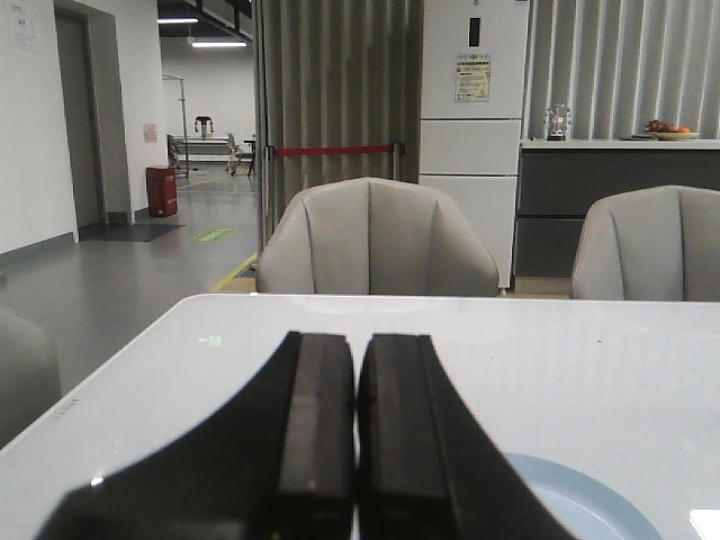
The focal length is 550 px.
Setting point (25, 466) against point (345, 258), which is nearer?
point (25, 466)

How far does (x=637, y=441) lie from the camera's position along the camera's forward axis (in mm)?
501

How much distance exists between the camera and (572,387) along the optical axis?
60.4cm

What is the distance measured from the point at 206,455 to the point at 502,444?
1.555 feet

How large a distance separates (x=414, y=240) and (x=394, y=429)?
3.565 ft

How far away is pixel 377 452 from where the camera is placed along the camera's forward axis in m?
0.076

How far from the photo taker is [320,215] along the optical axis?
1.160 m

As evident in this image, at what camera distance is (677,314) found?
0.839 m

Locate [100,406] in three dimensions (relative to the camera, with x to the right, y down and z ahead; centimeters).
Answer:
(-26.6, 16.5, 56.8)

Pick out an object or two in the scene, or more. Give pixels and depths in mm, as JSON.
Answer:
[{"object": "plate", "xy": [586, 501], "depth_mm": 421}]

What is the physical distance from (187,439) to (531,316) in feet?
2.651

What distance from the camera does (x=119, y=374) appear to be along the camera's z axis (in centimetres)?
64.2

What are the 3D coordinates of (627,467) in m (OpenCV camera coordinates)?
(0.222, 0.185, 0.464)

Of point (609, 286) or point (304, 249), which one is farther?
point (304, 249)

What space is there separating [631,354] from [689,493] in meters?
0.277

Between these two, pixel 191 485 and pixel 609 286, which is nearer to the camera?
pixel 191 485

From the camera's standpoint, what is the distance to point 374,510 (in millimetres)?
70

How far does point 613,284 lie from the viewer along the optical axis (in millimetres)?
1027
